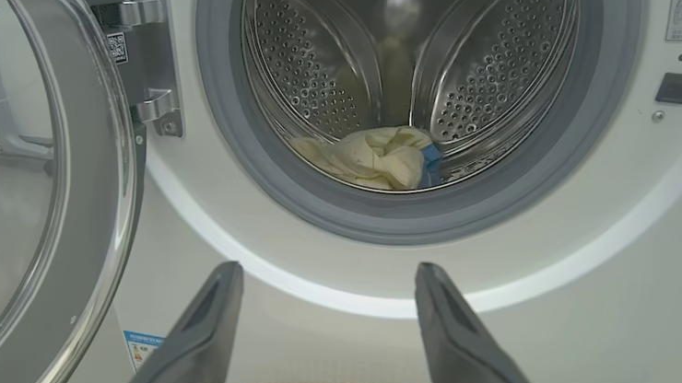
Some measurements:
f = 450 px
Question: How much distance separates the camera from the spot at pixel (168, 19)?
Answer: 0.337 metres

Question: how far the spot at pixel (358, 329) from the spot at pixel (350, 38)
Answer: 0.410 metres

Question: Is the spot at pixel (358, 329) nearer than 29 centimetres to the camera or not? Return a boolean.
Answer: false

